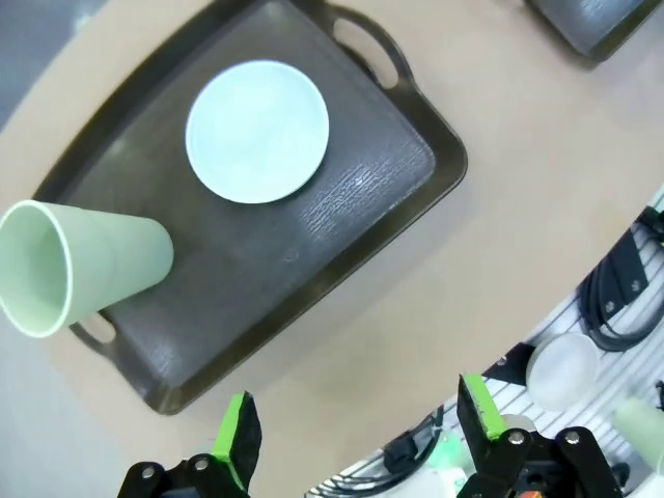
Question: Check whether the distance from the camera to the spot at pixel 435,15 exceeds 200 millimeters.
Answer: Yes

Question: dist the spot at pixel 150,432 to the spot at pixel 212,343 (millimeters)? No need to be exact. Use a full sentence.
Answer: Between the spot at pixel 150,432 and the spot at pixel 212,343, the distance is 151 millimeters.

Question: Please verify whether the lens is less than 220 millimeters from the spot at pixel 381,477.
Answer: No

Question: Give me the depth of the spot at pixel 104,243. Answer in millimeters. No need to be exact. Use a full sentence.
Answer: The spot at pixel 104,243 sits 221 millimeters from the camera.

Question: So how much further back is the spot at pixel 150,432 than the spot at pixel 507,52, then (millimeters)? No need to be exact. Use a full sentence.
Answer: Measured from the camera, the spot at pixel 150,432 sits behind the spot at pixel 507,52 by 58 millimeters.

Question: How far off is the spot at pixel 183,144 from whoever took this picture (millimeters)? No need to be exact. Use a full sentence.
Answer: The camera is separated from the spot at pixel 183,144 by 334 millimeters.

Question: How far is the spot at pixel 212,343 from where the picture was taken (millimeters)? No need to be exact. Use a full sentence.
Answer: Judging by eye, the spot at pixel 212,343 is 349 millimeters from the camera.

